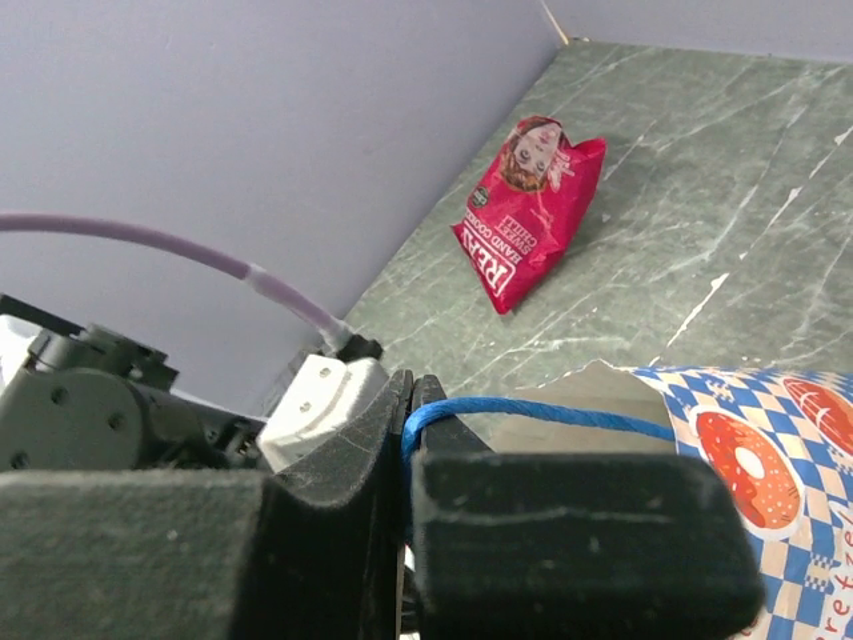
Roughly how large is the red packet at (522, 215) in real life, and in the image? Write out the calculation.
Physical size ≈ 20.5 cm
Edges: (481, 279), (570, 142)
Size in pixels = √((570 − 481)² + (279 − 142)²) = 163 px
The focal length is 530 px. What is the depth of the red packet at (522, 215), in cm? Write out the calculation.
Distance = focal length × physical size ÷ size in pixels = 530 × 20.5 ÷ 163 = 66.7 cm
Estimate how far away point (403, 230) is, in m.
0.956
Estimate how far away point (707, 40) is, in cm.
69.7
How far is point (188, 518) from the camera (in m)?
0.035
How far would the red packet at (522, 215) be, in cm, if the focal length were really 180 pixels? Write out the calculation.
Distance = focal length × physical size ÷ size in pixels = 180 × 20.5 ÷ 163 = 22.6 cm
